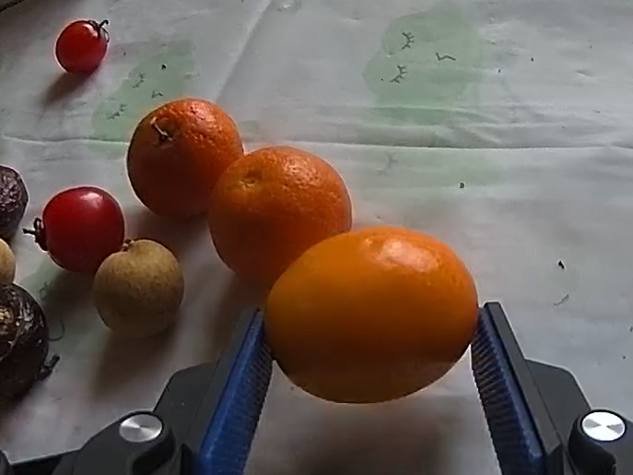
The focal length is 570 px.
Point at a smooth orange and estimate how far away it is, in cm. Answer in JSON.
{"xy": [374, 313], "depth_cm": 10.5}
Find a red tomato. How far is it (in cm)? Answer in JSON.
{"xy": [82, 225], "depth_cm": 16.2}
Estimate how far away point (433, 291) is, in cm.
10.8
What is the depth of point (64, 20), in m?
0.310
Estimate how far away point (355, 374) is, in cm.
10.6
